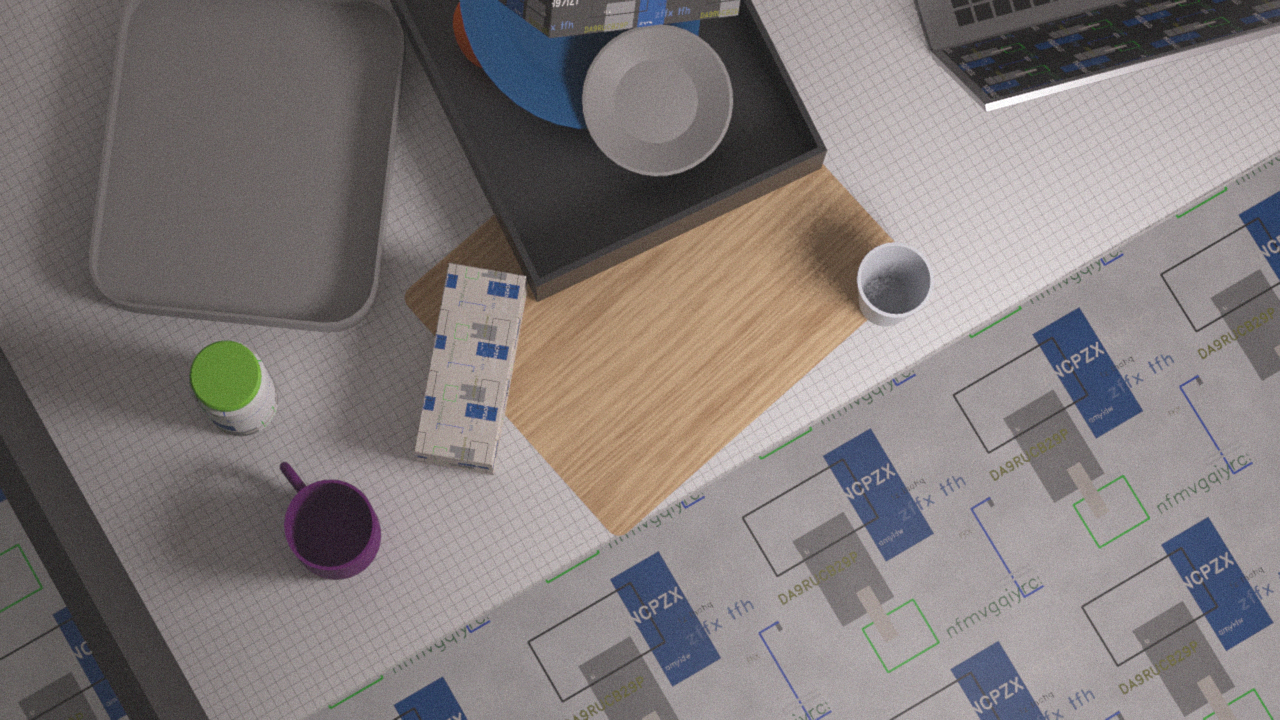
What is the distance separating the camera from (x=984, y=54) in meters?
2.975

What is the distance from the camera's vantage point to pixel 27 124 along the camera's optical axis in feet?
9.867

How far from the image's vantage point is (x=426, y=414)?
9.500 feet

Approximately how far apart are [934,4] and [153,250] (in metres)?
0.780

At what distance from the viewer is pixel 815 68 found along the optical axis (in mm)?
3033

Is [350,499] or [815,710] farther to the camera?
[815,710]

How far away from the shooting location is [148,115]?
3008mm

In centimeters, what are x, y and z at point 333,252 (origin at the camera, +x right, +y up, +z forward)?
(-29.0, 10.2, 299.0)

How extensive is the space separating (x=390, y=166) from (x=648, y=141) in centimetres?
24.4

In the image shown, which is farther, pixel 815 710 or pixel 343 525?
pixel 815 710

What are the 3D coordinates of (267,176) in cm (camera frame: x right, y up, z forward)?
(-35.3, 17.4, 300.1)

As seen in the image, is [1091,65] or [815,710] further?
[815,710]

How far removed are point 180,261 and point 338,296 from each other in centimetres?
15.3

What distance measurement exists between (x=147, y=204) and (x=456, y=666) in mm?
785

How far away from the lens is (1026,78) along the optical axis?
2878mm

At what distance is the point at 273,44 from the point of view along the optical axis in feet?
9.917

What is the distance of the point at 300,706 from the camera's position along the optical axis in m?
2.920

